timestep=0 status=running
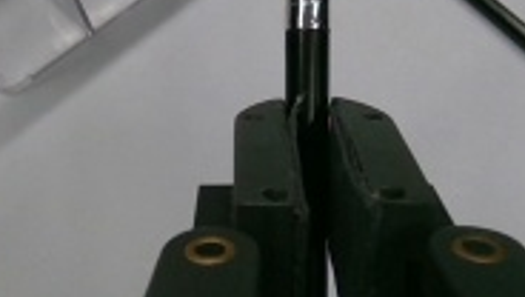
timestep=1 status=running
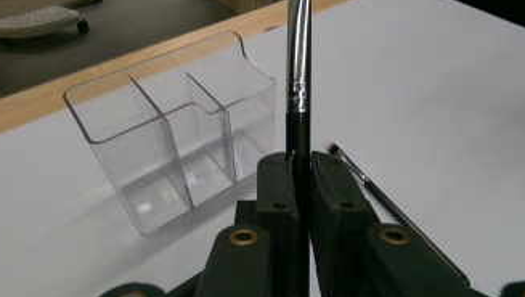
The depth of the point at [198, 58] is 0.264 metres.
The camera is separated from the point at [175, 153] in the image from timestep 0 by 0.230 metres.
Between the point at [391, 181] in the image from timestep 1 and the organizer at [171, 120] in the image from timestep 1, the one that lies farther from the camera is the point at [391, 181] in the image from timestep 1.
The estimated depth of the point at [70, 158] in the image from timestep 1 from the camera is 0.320 metres.
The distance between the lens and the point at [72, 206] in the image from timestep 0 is 0.222 metres.
